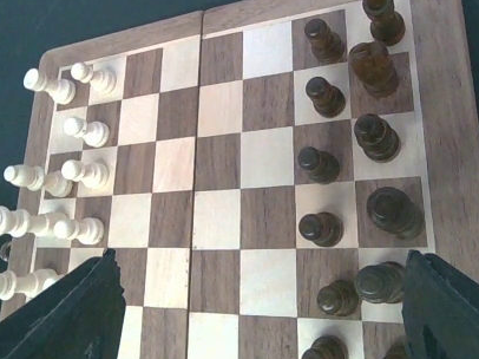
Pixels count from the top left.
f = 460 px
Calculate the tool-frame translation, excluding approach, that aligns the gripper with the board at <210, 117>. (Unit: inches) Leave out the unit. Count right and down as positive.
(-1.1, 1.6)
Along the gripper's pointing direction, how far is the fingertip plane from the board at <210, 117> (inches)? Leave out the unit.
6.4
